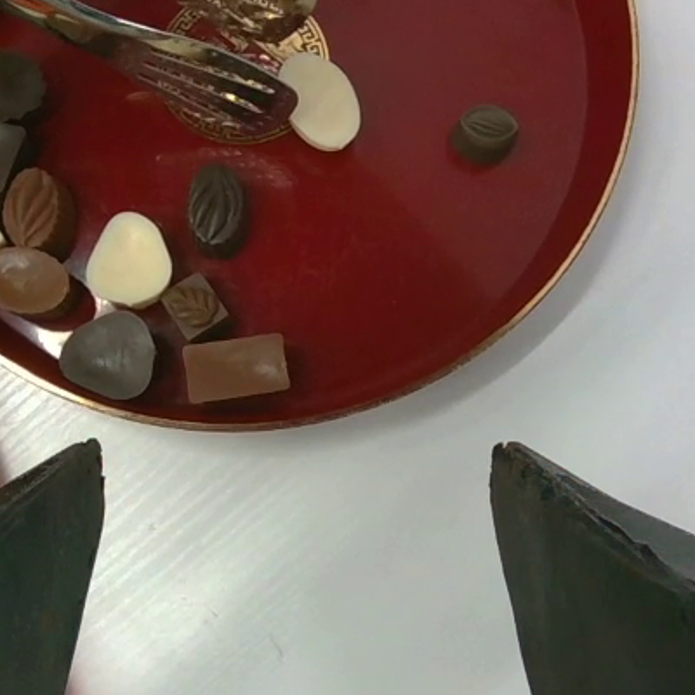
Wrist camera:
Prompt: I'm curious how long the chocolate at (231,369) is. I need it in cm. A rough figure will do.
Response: 4 centimeters

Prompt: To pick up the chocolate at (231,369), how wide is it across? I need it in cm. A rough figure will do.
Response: 2 centimeters

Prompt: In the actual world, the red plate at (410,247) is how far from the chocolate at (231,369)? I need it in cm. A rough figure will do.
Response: 9 centimeters

